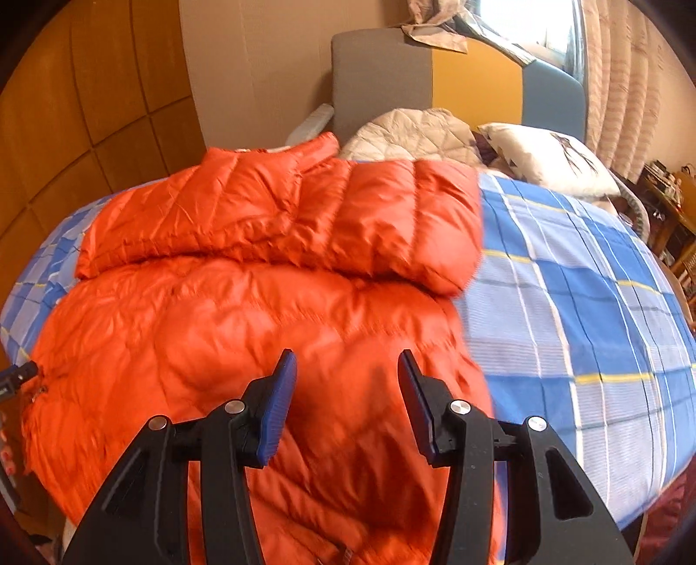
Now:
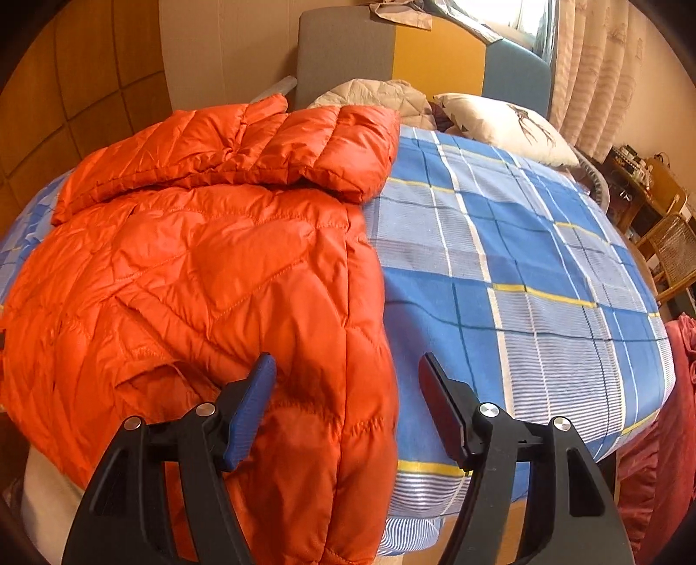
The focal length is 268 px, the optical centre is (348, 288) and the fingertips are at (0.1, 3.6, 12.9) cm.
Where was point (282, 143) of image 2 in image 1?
[360, 219]
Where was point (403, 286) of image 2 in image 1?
[499, 396]
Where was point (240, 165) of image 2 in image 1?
[308, 245]
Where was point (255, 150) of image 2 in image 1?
[324, 223]
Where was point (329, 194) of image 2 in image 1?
[422, 290]
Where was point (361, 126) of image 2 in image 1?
[447, 194]
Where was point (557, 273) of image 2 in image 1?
[624, 349]
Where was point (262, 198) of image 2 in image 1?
[345, 298]
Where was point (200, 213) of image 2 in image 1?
[266, 313]
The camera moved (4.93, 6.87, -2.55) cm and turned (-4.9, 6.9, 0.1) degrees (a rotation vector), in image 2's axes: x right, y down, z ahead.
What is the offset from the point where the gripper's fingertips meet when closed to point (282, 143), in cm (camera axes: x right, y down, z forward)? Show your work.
Match in image 1: (360, 219)
Lens distortion: too large to triangulate
Estimated depth ≈ 22.6 cm
Right of the camera ≈ -6.5 cm
Down from the camera ≈ -14.1 cm
From the fingertips = (right, down, depth) - fingertips = (-6.5, -14.1, 22.6) - (0.1, 3.6, 12.9) = (-6.6, -17.7, 9.7) cm
Is that point where the fingertips would close? no
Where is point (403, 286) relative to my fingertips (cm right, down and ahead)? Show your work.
Match in image 1: (499, 396)
Lens distortion: too large to triangulate
Estimated depth ≈ 20.6 cm
Right of the camera = (x - centre x) · depth / focal length = (403 - 348) · 20.6 / 268 = 4.2 cm
Down from the camera = (y - centre y) · depth / focal length = (286 - 288) · 20.6 / 268 = -0.2 cm
From the fingertips = (right, down, depth) - fingertips = (4.2, -0.2, 20.6) - (0.1, 3.6, 12.9) = (4.1, -3.8, 7.7) cm
Is that point where the fingertips would close? no
